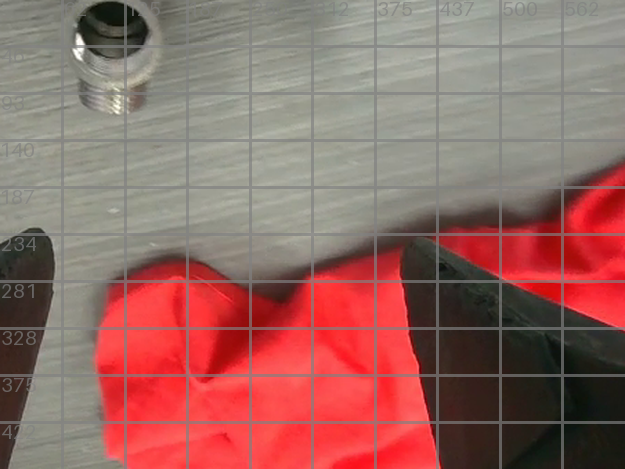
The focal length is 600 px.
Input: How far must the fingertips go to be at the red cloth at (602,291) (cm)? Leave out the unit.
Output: 17.7
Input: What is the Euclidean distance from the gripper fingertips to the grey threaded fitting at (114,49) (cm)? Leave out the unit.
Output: 6.0
